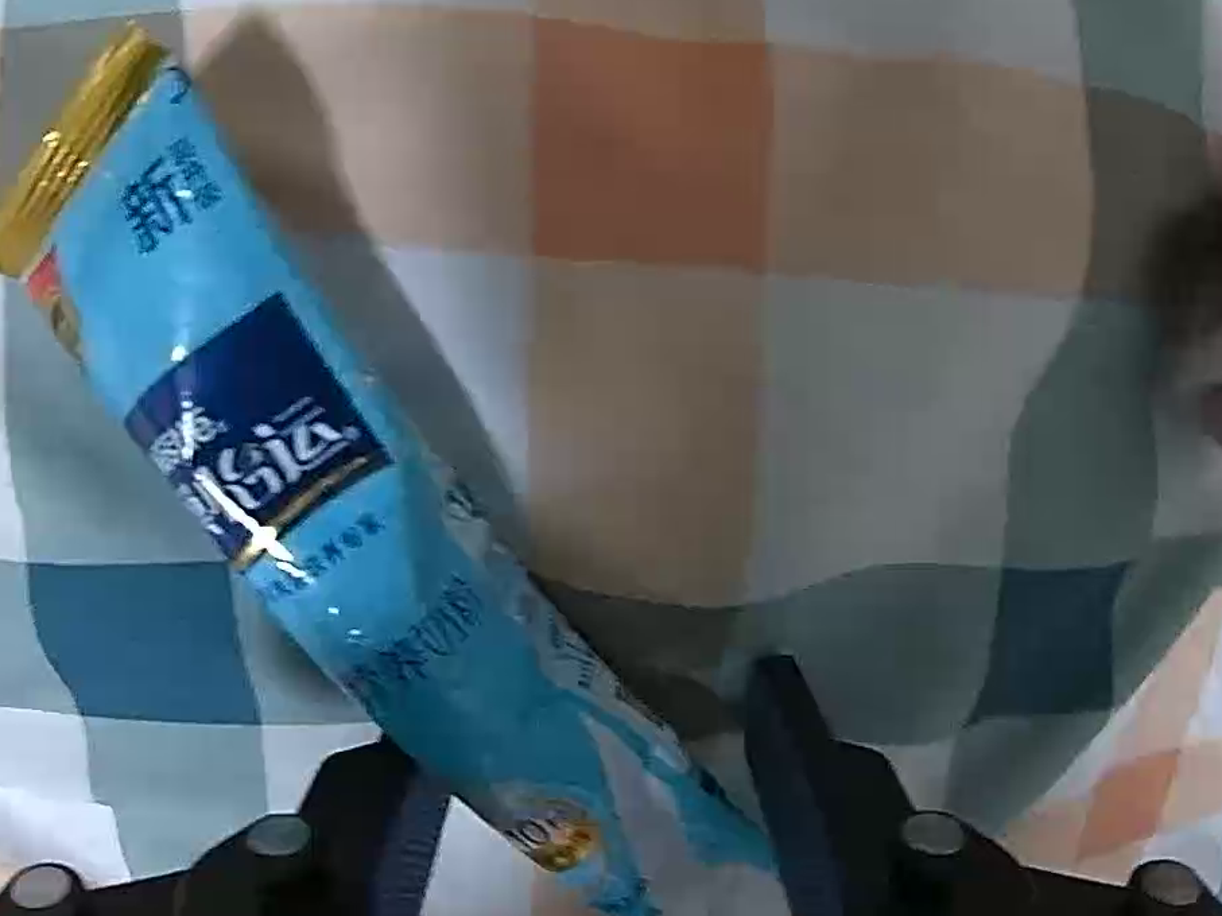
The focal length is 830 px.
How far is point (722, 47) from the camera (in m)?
0.088
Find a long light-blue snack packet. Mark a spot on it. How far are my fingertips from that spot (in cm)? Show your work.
Where the fingertips would meet: at (599, 676), depth ≈ 13.1 cm
Long light-blue snack packet: at (132, 228), depth ≈ 7.4 cm
Ahead = object depth − fingertip depth = 7.4 − 13.1 = -5.7 cm
Right of the fingertips ≈ -4.9 cm
Down from the fingertips ≈ -5.9 cm
Total distance = √(ahead² + right² + down²) = √((-5.7)² + (-4.9)² + (-5.9)²) = 9.6 cm
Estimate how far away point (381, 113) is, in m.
0.087
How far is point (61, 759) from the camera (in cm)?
10.3
